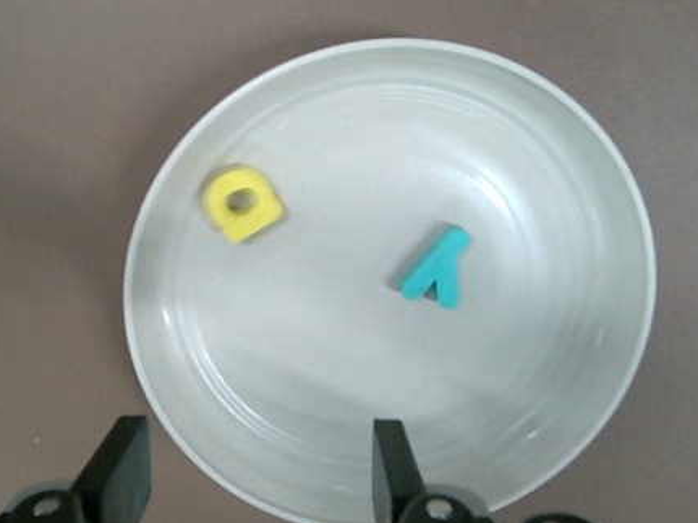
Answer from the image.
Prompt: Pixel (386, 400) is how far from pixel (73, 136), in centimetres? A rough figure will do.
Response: A string stretched from pixel (73, 136) to pixel (386, 400) would measure 17 centimetres.

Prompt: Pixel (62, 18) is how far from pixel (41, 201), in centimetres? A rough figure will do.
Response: A string stretched from pixel (41, 201) to pixel (62, 18) would measure 7 centimetres.

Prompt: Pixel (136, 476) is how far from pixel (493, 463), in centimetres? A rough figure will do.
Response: A string stretched from pixel (493, 463) to pixel (136, 476) would measure 17 centimetres.

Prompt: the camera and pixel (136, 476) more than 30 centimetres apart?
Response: Nope.

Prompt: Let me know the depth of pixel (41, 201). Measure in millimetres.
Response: Pixel (41, 201) sits 240 millimetres from the camera.

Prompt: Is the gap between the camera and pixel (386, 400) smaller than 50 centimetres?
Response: Yep.

